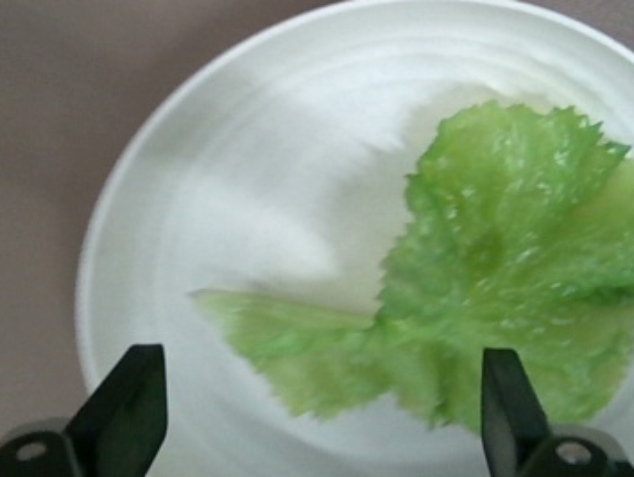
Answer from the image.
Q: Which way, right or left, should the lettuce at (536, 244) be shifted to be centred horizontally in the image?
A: left
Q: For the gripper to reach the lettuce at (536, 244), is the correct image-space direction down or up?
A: up
